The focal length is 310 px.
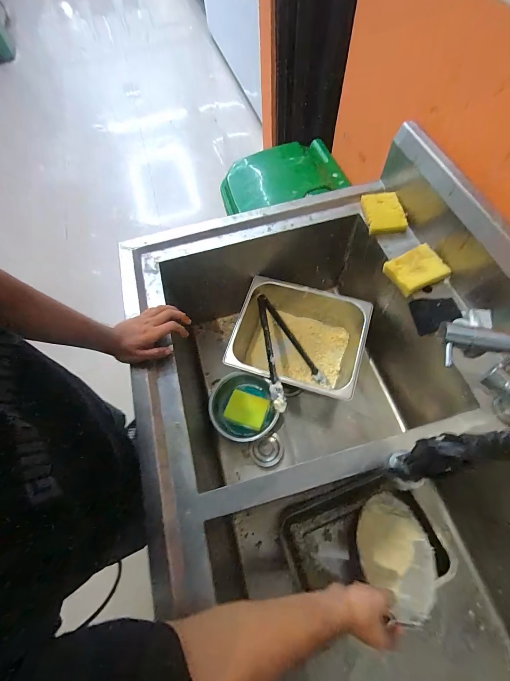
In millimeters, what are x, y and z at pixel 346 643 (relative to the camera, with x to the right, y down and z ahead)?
(195, 646, 655)

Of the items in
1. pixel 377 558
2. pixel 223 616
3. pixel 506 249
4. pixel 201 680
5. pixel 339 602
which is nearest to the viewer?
pixel 201 680

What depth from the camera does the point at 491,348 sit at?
353 millimetres

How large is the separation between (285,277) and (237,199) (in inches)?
14.47

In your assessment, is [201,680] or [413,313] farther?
[413,313]

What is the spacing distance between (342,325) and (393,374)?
19.7cm

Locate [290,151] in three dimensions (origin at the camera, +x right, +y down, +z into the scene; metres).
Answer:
(0.114, -0.613, 0.996)

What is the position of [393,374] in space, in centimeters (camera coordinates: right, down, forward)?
(39.0, 9.5, 86.5)

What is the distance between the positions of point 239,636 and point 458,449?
0.320 m

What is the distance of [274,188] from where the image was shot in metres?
1.028

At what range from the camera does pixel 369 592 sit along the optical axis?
0.456 metres

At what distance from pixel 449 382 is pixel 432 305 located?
26.0 centimetres

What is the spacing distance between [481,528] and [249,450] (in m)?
0.551

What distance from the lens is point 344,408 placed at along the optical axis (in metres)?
0.886

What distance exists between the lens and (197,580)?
1.396ft

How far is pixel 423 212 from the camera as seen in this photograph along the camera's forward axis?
2.340ft

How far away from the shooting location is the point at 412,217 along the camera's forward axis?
28.92 inches

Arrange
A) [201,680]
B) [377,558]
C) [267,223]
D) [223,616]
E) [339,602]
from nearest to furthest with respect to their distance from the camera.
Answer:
1. [201,680]
2. [223,616]
3. [339,602]
4. [377,558]
5. [267,223]

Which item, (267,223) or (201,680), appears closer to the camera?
(201,680)

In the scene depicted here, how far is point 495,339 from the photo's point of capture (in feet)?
1.141

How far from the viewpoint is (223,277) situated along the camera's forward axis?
852 millimetres

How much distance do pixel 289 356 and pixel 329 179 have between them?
58.4cm

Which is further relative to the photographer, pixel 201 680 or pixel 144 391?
pixel 144 391
